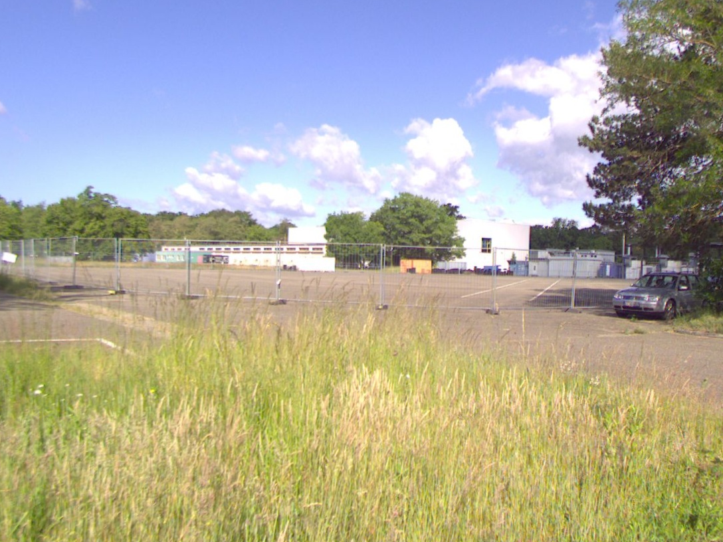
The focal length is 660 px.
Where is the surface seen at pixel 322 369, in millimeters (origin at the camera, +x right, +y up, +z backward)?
(-293, -749, -5226)

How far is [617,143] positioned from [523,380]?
21.2 meters

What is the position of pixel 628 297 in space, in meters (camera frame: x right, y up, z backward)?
(8.20, -0.78, -19.63)

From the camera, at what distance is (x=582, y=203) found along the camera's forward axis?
972 inches

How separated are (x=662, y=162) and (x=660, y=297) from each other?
6268mm

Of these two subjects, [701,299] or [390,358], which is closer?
[390,358]

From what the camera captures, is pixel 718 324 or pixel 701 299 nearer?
pixel 718 324

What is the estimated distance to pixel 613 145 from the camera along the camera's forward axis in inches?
976

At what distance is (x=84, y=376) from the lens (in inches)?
214

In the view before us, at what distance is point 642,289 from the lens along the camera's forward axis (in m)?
19.5

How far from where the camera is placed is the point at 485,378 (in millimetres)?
6321

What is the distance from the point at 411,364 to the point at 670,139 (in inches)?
868

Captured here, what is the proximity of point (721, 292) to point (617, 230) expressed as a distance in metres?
6.20

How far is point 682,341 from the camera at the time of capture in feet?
44.4

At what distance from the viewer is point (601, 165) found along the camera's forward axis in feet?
79.2

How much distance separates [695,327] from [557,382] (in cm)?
1146

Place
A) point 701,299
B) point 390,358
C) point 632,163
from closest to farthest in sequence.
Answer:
point 390,358, point 701,299, point 632,163

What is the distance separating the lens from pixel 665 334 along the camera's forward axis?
49.5 feet

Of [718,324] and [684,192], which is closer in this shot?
[718,324]

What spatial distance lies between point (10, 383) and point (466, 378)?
400cm

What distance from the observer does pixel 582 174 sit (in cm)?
2679

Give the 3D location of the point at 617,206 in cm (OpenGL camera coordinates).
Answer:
(942, 226, -2356)

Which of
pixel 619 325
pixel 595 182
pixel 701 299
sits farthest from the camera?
pixel 595 182
